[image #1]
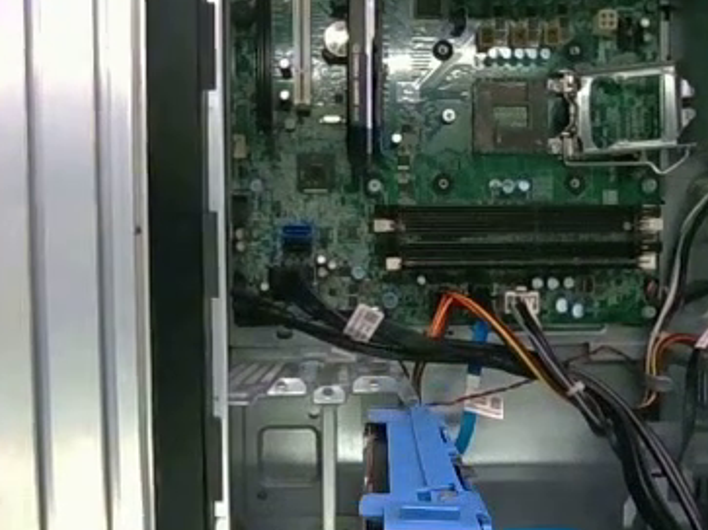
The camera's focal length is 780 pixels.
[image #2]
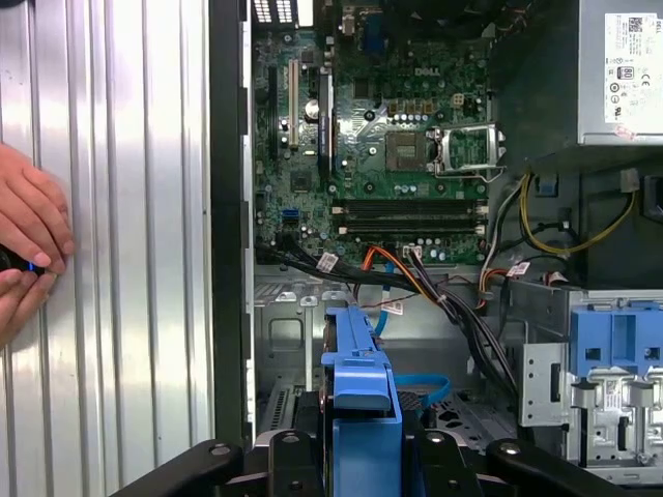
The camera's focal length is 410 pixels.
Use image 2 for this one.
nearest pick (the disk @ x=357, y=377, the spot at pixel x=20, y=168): disk @ x=357, y=377
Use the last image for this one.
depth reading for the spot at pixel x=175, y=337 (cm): 44.9
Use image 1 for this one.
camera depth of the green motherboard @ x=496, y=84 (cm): 43.8
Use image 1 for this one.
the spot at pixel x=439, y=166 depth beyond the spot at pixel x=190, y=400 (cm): 15.9
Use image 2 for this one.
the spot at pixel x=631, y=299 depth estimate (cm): 29.1
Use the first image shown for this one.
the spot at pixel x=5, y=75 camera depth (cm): 46.0
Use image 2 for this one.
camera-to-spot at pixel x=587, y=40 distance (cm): 29.0
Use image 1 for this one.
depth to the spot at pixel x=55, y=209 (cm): 45.9
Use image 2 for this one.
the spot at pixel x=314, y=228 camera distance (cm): 42.8
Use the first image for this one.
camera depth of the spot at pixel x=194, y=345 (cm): 28.2
